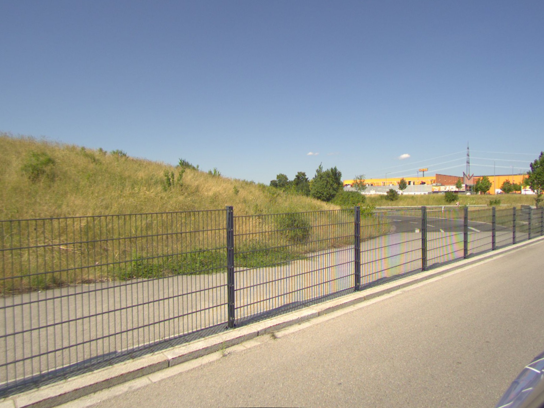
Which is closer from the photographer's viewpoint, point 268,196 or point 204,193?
point 204,193

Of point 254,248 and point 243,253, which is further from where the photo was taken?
point 254,248

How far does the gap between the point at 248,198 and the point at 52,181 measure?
34.0 feet

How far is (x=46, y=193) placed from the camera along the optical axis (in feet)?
42.8

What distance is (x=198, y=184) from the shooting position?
21071 millimetres

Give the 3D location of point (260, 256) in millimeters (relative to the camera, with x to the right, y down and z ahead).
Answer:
(-350, 1512, 10204)

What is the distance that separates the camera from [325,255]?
36.3 ft

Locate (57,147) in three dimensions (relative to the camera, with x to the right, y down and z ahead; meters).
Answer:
(-14.98, -3.78, 23.26)

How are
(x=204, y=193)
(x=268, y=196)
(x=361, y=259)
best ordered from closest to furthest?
(x=361, y=259) → (x=204, y=193) → (x=268, y=196)

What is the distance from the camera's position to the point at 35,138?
20.6 m

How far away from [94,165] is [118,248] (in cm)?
1123

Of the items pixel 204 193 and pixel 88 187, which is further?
pixel 204 193

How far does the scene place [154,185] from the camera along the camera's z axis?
52.7 feet

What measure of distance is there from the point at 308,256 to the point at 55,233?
25.3 feet

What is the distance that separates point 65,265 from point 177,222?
5.49 meters

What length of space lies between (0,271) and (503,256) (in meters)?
12.0

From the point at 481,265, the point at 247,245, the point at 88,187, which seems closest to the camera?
the point at 481,265

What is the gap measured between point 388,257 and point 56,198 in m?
12.0

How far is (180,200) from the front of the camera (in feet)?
49.8

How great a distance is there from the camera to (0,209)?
1066 centimetres

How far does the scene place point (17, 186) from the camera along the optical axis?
10.8 metres

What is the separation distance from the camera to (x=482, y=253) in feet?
32.1

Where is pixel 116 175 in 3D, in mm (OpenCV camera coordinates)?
(-8302, -1482, 17841)
